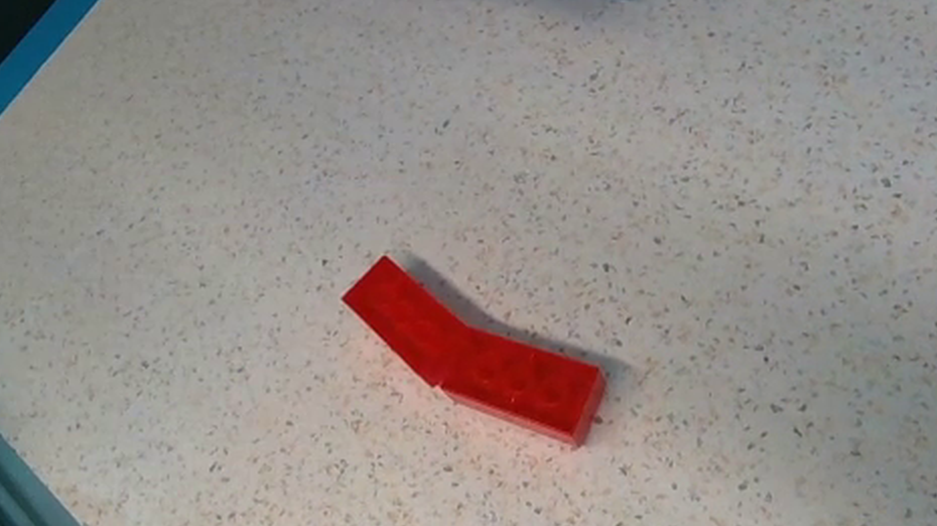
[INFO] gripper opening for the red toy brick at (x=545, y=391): 3.2 centimetres
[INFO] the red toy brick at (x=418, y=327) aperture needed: 3.0 centimetres
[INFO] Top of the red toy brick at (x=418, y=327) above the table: 2.4 centimetres
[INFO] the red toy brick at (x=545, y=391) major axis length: 6.2 centimetres
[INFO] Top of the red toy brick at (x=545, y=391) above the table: 2.2 centimetres
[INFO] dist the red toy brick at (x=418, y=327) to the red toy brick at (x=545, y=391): 6.9 centimetres
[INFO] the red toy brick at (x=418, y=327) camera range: 37.1 centimetres
